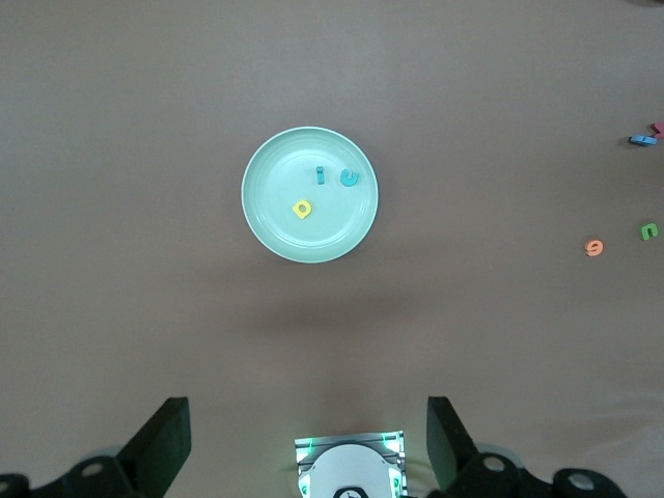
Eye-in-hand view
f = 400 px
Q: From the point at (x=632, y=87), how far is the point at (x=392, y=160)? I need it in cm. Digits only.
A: 36.3
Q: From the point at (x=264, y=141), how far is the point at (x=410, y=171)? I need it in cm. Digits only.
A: 22.1
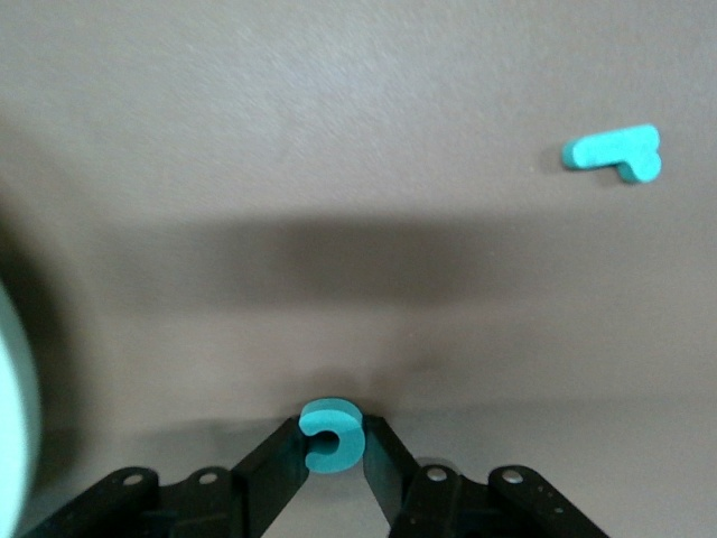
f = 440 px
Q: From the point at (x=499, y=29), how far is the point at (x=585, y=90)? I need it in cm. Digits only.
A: 3.2
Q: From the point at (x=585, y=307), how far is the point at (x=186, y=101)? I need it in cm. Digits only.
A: 14.2
